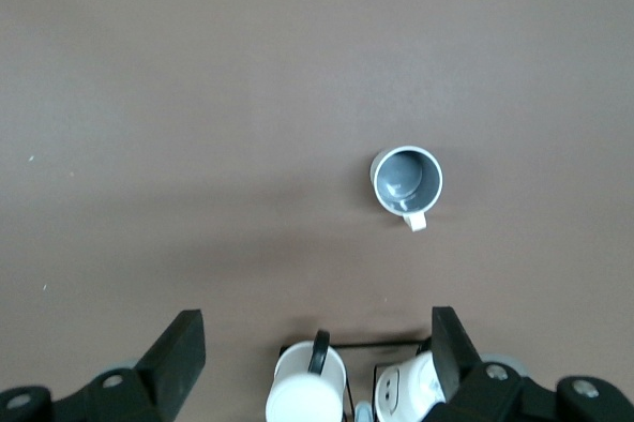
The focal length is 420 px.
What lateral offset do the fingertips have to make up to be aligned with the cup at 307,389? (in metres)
Best guess: 0.03 m left.
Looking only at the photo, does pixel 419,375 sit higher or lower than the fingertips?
In the photo, pixel 419,375 appears lower than the fingertips.
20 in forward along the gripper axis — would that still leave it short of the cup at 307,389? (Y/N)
N
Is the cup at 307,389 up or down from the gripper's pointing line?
Go down.
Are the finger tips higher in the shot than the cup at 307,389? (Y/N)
Y.
